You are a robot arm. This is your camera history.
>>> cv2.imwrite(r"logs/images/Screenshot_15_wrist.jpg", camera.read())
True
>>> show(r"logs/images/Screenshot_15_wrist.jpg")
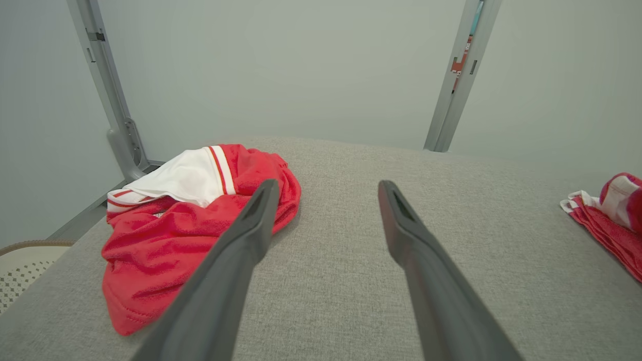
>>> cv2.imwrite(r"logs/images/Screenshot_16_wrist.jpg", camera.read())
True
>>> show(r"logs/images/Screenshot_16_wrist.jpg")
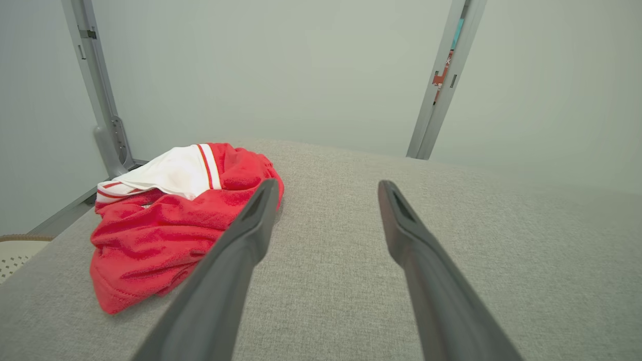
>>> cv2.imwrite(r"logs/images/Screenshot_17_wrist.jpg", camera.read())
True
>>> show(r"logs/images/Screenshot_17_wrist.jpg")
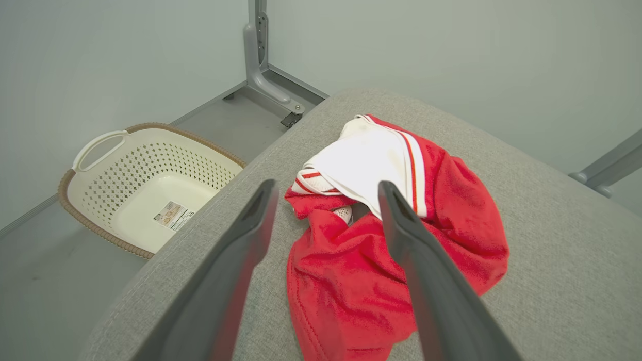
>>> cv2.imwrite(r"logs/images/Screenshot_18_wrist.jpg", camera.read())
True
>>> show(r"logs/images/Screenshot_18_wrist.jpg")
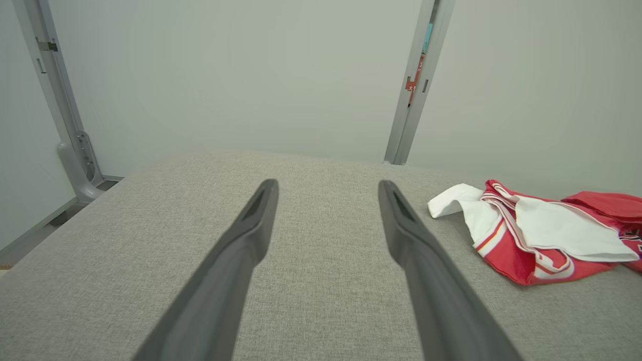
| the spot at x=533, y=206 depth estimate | 32.2 cm |
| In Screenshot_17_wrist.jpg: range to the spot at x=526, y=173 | 32.1 cm |
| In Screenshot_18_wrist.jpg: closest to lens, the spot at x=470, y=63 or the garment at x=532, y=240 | the garment at x=532, y=240 |
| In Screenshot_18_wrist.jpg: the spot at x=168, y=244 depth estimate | 25.7 cm |
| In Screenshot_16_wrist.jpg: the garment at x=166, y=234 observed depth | 21.3 cm |
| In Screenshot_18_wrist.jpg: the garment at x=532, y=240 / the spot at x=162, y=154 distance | 92.7 cm |
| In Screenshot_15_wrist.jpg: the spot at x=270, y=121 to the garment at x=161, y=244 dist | 61.6 cm |
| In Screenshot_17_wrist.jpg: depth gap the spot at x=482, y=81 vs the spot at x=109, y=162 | 8.8 cm |
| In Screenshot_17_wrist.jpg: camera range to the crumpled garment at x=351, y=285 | 16.8 cm |
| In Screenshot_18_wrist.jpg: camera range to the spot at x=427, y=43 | 64.3 cm |
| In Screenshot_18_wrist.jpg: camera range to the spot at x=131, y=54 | 65.6 cm |
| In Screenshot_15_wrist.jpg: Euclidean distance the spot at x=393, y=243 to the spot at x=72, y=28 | 86.7 cm |
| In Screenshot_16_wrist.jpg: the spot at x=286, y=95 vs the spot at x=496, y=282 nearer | the spot at x=496, y=282 |
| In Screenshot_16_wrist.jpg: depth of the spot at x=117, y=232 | 20.5 cm |
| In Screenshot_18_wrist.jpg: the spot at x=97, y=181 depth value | 82.4 cm |
